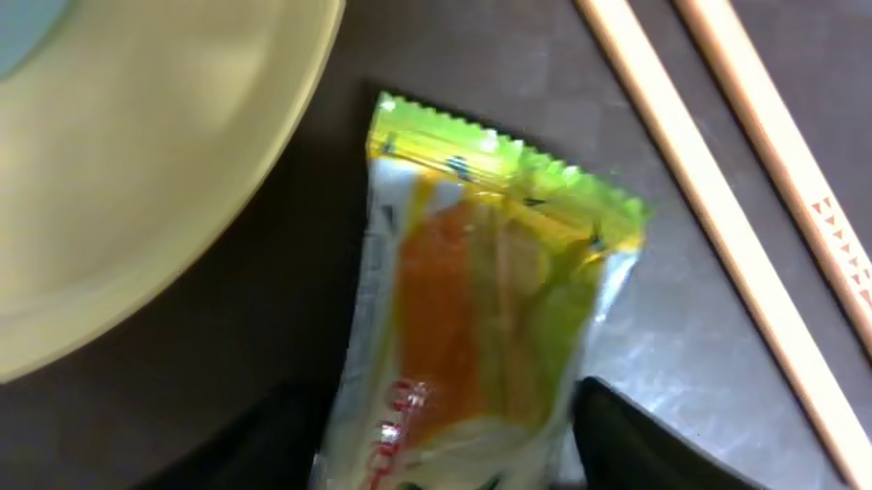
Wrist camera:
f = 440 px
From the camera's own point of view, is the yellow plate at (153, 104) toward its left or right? Left.
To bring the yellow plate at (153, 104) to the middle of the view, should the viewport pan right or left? Left.
